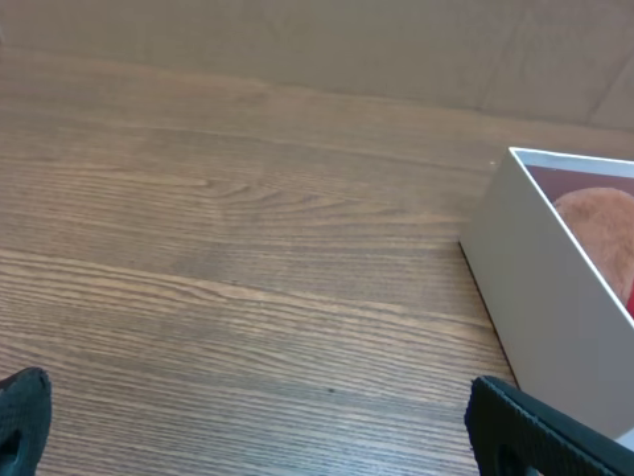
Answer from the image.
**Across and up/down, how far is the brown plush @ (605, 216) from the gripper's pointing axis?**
Right: 22.6 cm, down: 3.7 cm.

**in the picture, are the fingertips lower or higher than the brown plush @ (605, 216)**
Lower.

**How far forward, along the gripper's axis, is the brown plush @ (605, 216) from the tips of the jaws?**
18.8 cm.

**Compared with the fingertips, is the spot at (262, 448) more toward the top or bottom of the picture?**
Bottom.

